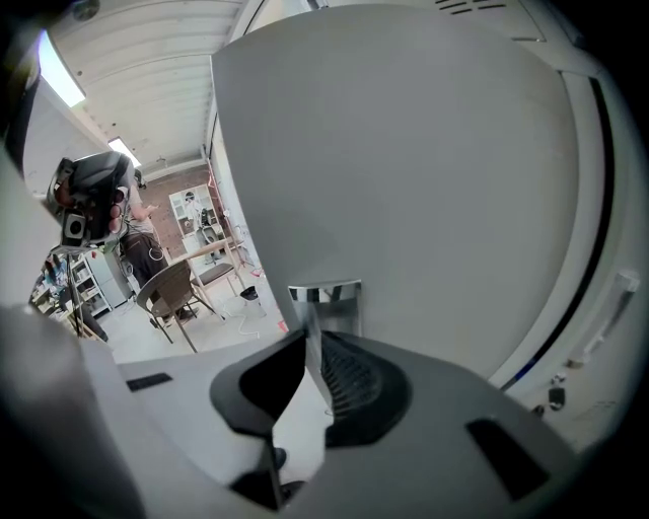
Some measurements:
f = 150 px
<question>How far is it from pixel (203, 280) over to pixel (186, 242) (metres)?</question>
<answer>3.03 metres</answer>
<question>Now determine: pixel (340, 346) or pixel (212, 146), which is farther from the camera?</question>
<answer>pixel (212, 146)</answer>
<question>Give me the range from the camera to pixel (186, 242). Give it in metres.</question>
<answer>3.16 metres</answer>
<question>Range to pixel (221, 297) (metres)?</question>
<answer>1.73 metres</answer>
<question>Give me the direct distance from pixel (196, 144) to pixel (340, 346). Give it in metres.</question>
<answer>4.85 metres</answer>
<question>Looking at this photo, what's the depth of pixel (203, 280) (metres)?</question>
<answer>1.22 metres</answer>
